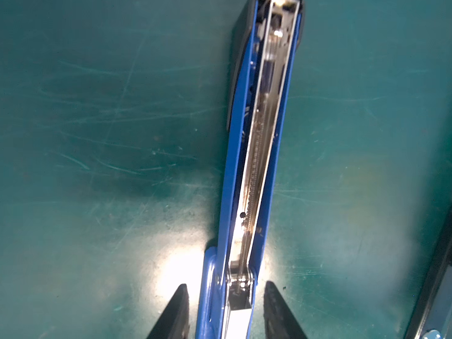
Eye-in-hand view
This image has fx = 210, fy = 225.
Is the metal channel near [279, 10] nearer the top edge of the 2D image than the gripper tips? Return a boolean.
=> true
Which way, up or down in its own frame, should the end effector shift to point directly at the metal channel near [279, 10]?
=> up
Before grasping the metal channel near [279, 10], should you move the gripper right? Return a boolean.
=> true
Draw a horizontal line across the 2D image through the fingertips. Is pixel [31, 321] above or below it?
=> below
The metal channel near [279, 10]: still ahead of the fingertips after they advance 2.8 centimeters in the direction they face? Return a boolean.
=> true
